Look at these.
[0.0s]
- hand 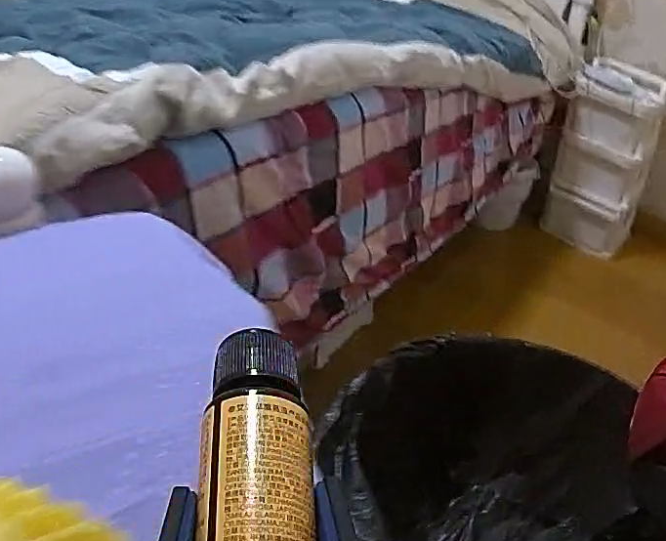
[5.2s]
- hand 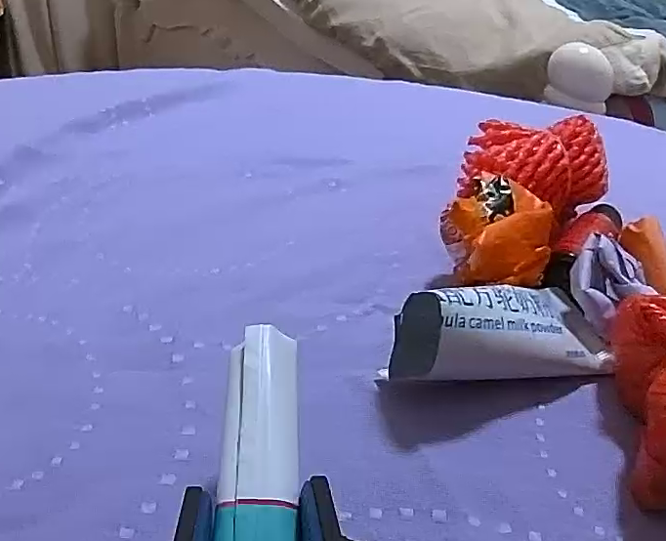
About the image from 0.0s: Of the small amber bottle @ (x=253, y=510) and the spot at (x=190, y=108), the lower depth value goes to the small amber bottle @ (x=253, y=510).
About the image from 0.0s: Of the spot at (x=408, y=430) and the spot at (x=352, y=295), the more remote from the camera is the spot at (x=352, y=295).
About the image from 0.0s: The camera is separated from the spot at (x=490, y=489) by 16.6 inches.
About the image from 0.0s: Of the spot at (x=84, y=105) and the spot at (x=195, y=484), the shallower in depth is the spot at (x=195, y=484).
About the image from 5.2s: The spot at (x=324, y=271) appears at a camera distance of 9.3 inches.
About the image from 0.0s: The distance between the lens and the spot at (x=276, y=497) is 4.0 inches.
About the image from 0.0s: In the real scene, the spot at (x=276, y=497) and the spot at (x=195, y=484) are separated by 4.3 inches, point to point.
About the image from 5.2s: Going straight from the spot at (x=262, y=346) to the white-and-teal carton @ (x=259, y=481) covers 1.4 inches.
